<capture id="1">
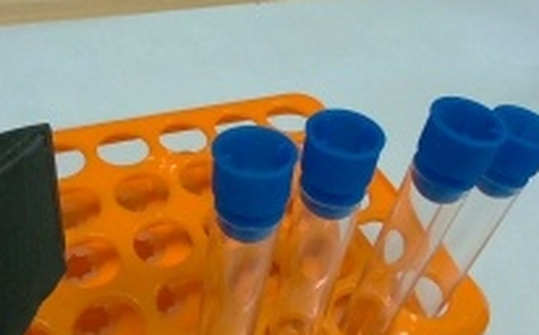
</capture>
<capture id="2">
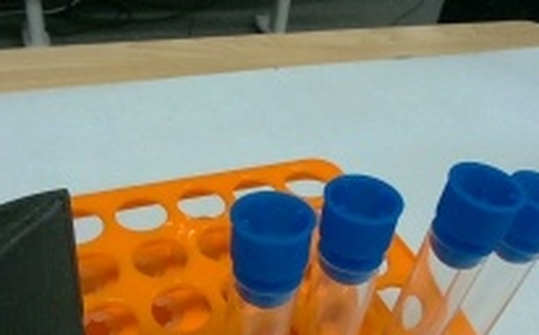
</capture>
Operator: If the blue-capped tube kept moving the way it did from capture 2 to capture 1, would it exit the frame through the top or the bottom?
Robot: The top
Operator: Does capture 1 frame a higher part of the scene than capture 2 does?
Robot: No
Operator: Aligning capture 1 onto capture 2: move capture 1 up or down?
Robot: Down
